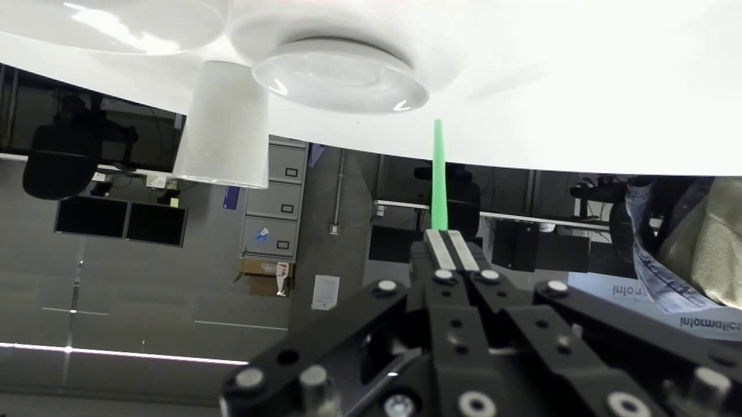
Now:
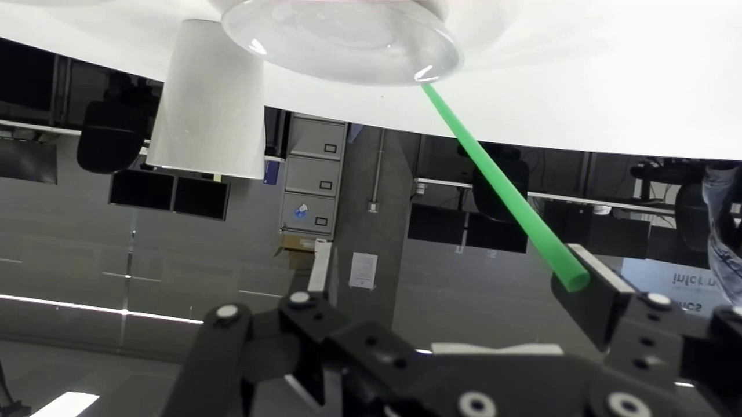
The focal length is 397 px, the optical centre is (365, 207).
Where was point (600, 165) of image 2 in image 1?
[544, 185]
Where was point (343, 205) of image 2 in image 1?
[305, 228]
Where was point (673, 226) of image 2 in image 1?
[609, 241]
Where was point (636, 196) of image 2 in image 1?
[576, 213]
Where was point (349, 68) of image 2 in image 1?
[339, 100]
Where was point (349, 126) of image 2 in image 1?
[310, 151]
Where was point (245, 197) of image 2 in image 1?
[204, 222]
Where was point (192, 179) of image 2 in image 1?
[147, 205]
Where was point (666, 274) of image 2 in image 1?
[606, 286]
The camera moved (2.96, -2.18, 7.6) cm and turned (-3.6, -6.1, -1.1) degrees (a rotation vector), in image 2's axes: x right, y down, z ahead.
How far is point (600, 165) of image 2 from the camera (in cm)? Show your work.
In image 1: (544, 185)
Lens distortion: small
Corrected for the turn = (544, 185) rotated by (3.6, 6.1, 1.1) degrees = (599, 162)
Disparity in y = 162 - 165 = -3 px, too small to triangulate
Depth: about 369.9 cm
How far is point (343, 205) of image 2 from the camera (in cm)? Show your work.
In image 1: (305, 228)
Lens distortion: small
Corrected for the turn = (305, 228) rotated by (3.6, 6.1, 1.1) degrees = (348, 202)
Disparity in x = 348 - 343 = 5 px, too small to triangulate
Depth: about 337.0 cm
